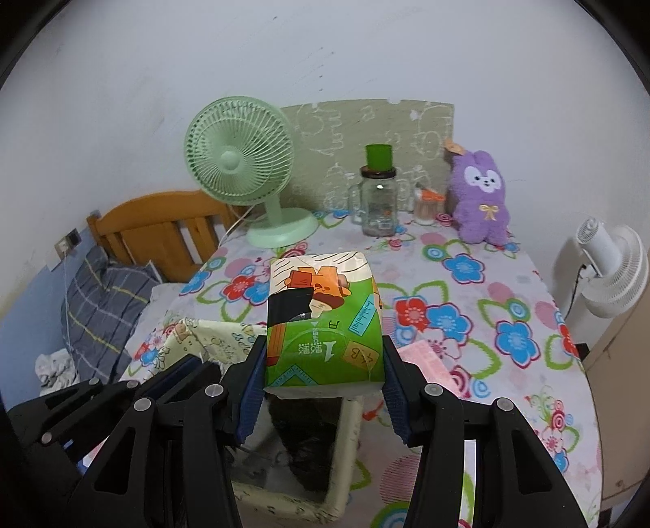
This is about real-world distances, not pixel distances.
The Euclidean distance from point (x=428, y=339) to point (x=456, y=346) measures 3.9 centimetres.
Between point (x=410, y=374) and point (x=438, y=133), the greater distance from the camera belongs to point (x=438, y=133).
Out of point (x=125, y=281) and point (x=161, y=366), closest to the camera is point (x=161, y=366).
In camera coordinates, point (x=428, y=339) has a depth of 29.7 centimetres.
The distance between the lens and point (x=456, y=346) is 28.1 centimetres.
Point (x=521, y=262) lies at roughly 38.7 centimetres from the camera.
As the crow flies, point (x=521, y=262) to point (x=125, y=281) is 121.6 centimetres.
